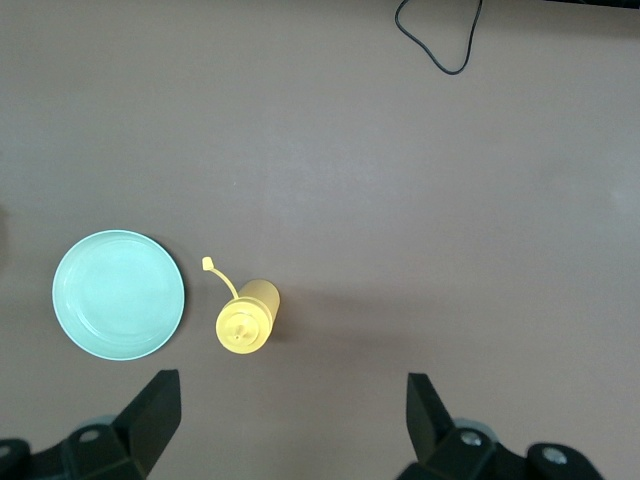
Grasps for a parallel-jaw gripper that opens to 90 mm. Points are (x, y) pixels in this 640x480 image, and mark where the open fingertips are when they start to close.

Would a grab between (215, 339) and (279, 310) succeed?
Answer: Yes

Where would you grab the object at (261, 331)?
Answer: [[212, 316], [279, 312]]

